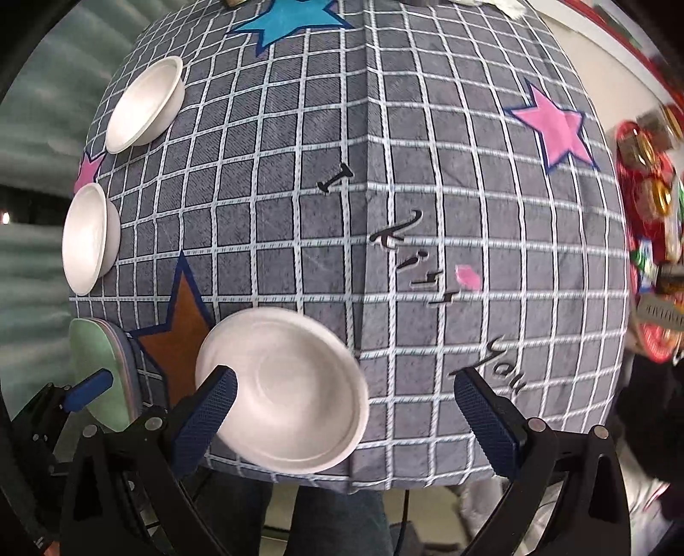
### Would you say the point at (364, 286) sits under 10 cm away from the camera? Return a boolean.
false

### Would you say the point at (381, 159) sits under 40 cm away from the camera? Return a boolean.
true

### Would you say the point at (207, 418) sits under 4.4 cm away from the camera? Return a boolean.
false

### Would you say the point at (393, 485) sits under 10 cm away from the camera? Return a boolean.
false

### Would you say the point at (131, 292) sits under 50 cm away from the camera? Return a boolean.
true

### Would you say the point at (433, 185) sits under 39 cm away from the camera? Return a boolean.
true

